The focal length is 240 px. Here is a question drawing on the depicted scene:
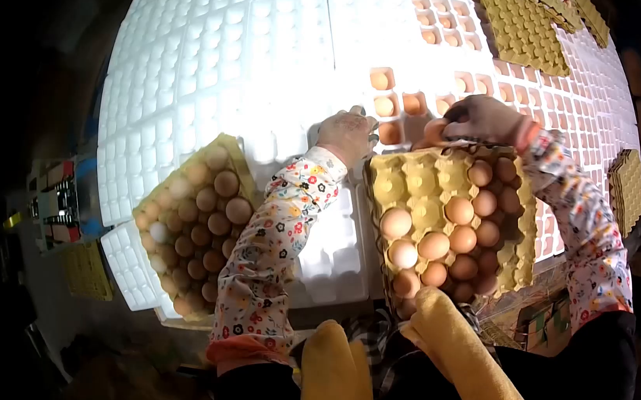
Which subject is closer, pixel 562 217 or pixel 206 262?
pixel 562 217

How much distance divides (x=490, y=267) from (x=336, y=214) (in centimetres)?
33.9

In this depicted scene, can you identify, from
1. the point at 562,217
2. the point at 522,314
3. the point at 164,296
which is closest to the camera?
the point at 562,217

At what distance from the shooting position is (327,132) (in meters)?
0.34

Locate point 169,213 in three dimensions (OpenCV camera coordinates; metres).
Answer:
(-0.282, 0.022, 0.377)

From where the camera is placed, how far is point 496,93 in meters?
0.40

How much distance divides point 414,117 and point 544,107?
0.42 metres

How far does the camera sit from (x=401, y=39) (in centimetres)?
40.7

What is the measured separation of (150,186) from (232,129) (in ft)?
0.83

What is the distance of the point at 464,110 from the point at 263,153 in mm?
354

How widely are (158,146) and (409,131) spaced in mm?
546

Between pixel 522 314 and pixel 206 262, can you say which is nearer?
pixel 206 262

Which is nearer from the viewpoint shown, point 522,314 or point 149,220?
point 149,220

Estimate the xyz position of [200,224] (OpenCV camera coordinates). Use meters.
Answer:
(-0.209, 0.040, 0.377)

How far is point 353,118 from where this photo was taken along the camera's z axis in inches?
13.06

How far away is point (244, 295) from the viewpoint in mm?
209

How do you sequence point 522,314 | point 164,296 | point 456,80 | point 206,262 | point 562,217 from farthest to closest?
point 522,314 > point 164,296 > point 456,80 > point 206,262 > point 562,217

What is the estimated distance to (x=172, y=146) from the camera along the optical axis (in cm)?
45.0

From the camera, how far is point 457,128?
259 mm

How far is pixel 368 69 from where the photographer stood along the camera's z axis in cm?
41.9

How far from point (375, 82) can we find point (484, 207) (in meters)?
0.33

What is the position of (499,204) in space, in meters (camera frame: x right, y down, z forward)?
(0.281, 0.005, 0.302)

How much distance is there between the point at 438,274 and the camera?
0.32m
